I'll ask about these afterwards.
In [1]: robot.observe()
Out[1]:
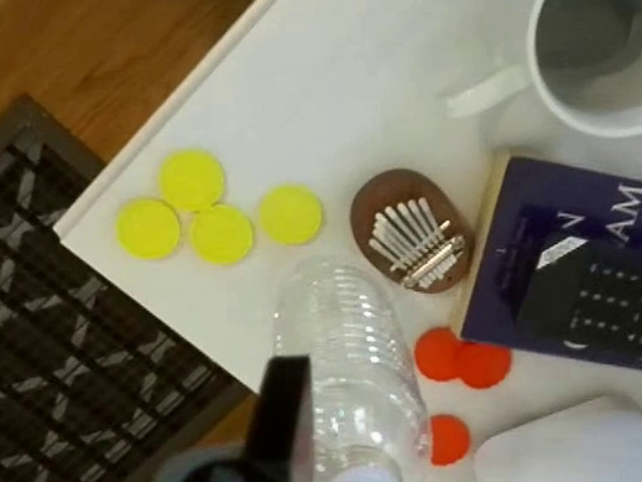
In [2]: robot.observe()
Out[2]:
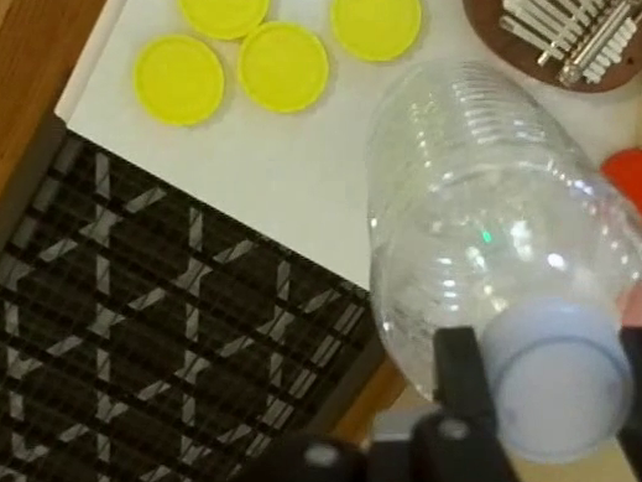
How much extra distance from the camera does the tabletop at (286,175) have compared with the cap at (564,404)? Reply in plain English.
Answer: About 0.187 m further away.
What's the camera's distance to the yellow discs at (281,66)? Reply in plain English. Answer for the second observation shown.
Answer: Around 0.324 m.
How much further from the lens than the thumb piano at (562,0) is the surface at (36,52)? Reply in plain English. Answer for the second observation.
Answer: Roughly 0.678 m.
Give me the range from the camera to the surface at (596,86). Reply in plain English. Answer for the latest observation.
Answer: Somewhere near 0.313 m.
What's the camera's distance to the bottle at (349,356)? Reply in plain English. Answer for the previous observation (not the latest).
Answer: 0.372 m or so.
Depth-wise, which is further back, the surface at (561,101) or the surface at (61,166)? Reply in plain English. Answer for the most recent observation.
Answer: Probably the surface at (61,166).
